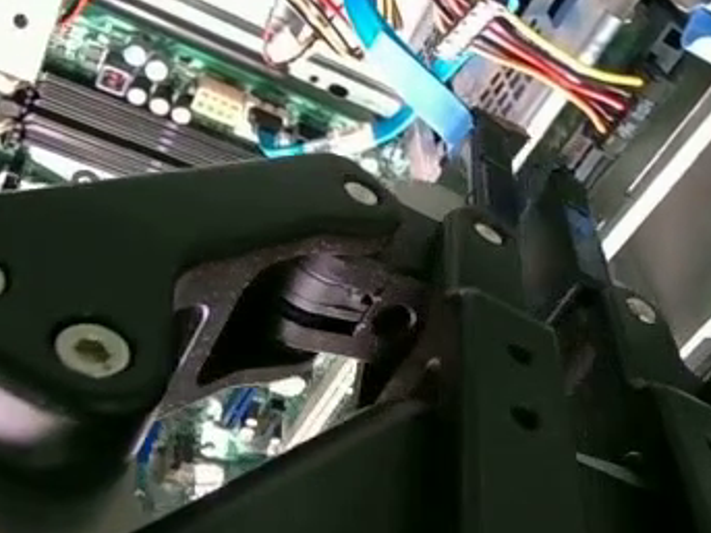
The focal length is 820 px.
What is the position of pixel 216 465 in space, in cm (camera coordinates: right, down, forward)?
(-8.1, 11.8, 50.0)

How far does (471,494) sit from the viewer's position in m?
0.071

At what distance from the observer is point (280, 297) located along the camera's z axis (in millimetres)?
109

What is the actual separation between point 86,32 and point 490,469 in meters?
0.302

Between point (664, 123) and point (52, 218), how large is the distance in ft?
0.550

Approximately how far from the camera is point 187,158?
0.361 meters

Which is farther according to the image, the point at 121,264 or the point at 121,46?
the point at 121,46

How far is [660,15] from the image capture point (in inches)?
7.60

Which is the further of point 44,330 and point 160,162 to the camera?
point 160,162

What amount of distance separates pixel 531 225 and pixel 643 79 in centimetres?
6.9

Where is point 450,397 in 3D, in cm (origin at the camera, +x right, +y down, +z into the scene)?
(1.0, 1.4, 8.6)

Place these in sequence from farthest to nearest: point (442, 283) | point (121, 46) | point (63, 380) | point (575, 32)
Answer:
point (121, 46)
point (575, 32)
point (442, 283)
point (63, 380)

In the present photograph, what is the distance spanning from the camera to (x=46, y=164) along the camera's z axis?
36.9 cm

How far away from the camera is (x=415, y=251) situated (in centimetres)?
11.6

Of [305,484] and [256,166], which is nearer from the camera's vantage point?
[305,484]

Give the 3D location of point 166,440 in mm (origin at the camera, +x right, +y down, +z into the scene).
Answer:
(-105, 99, 482)

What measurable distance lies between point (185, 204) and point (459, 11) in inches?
4.33

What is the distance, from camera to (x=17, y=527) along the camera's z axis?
69 millimetres

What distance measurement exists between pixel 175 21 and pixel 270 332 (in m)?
0.257

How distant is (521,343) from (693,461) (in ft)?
0.075

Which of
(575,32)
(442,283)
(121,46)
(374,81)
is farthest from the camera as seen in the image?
(374,81)

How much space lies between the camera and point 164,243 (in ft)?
0.287

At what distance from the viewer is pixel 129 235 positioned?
8.6 centimetres
